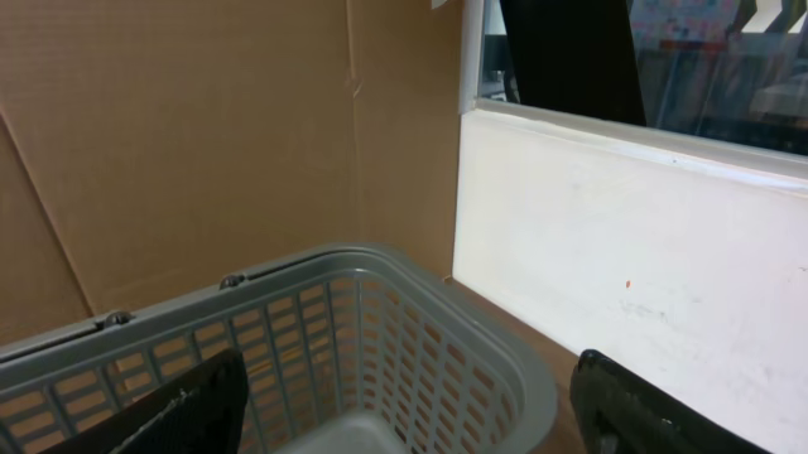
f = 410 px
Q: How far are you from the grey basket at pixel (376,357)? Measure from the fingertips.
[A] 67.2 centimetres
[B] 26.6 centimetres
[C] 106.8 centimetres
[D] 42.3 centimetres
A: D
